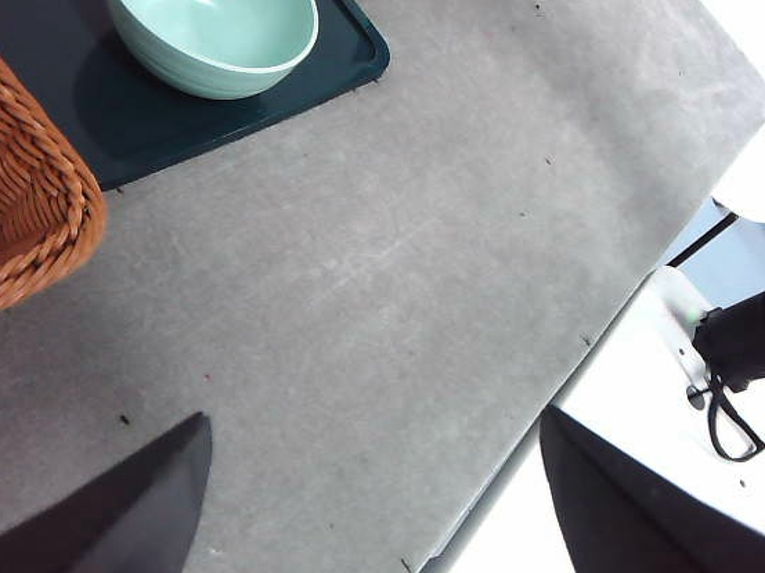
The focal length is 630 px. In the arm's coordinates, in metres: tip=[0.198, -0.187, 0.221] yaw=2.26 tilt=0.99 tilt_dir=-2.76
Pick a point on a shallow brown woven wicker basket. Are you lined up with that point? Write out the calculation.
Shallow brown woven wicker basket: pixel (15, 212)
Going straight down, the gripper lands at: (188, 564)
Error right in the image ≈ -0.103 m
Error up in the image ≈ 0.129 m
Image right, in the arm's axes = (cos(yaw), sin(yaw)) = (cos(2.26), sin(2.26)) = (-0.636, 0.772)
Image up, in the arm's axes = (-sin(yaw), cos(yaw)) = (-0.772, -0.636)
Move = error right * image right + error up * image up = -0.103 * (-0.636, 0.772) + 0.129 * (-0.772, -0.636) = (-0.034, -0.162) m
Goal = tip + move = (0.198, -0.187) + (-0.034, -0.162) = (0.164, -0.349) m
Distance to move = sqrt((-0.034)^2 + (-0.162)^2) = 0.166 m
Lined up (within 0.02 m)? 0.166 >= 0.02, so no
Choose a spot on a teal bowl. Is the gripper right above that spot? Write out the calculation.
Teal bowl: pixel (219, 18)
Going straight down, the gripper lands at: (188, 564)
Error right in the image ≈ -0.037 m, ignoring height (the point only appears right of the landing spot because of the viewpoint)
Error up in the image ≈ 0.314 m
Image right, in the arm's axes = (cos(yaw), sin(yaw)) = (cos(2.26), sin(2.26)) = (-0.636, 0.772)
Image up, in the arm's axes = (-sin(yaw), cos(yaw)) = (-0.772, -0.636)
Move = error right * image right + error up * image up = -0.037 * (-0.636, 0.772) + 0.314 * (-0.772, -0.636) = (-0.219, -0.228) m
Goal = tip + move = (0.198, -0.187) + (-0.219, -0.228) = (-0.021, -0.415) m
Distance to move = sqrt((-0.219)^2 + (-0.228)^2) = 0.316 m
Lined up (within 0.02 m)? 0.316 >= 0.02, so no
